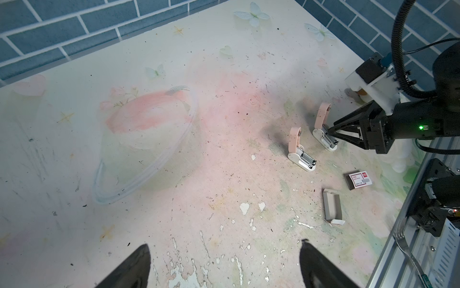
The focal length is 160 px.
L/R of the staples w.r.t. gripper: right
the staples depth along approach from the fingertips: 7.7 inches
